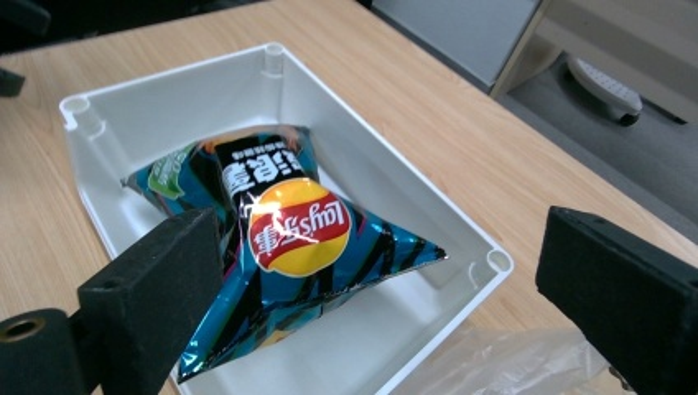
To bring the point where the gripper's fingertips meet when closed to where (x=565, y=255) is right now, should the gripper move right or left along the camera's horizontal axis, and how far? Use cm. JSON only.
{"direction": "right", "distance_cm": 4.3}

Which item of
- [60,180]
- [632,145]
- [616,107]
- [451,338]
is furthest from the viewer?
[616,107]

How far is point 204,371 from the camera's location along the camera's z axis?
0.570 ft

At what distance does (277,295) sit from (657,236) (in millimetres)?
429

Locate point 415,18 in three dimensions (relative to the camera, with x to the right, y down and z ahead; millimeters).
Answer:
(291, -772, 1542)

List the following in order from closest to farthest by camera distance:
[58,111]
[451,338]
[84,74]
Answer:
[451,338] < [58,111] < [84,74]

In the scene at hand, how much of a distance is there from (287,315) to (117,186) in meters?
0.203

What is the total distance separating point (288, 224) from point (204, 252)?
110 mm

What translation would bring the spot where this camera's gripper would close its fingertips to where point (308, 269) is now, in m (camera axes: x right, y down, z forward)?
(-0.031, 0.033, 0.086)

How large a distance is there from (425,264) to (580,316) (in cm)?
15.2

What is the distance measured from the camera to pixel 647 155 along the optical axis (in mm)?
1476

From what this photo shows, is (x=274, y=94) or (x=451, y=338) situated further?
(x=274, y=94)

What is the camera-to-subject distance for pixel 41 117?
1.138 ft

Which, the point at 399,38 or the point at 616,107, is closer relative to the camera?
the point at 399,38

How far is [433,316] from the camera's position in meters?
0.289

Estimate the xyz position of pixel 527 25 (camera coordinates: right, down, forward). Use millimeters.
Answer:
(633, -606, 1254)

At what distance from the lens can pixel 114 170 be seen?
297 mm

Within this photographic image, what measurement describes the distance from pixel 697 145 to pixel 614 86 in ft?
1.537

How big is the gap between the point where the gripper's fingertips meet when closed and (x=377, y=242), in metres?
0.108

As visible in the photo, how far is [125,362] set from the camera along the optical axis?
6.0cm

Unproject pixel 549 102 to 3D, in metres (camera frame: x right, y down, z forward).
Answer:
(0.893, -0.420, 1.584)

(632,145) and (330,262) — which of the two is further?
(632,145)

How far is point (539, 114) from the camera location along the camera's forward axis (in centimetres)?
151.9

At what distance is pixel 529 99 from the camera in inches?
62.00

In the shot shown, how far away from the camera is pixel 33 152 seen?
323 mm

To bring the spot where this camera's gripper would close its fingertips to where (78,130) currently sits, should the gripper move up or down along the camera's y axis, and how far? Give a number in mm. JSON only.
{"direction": "up", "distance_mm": 54}

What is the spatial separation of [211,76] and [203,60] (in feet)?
0.482
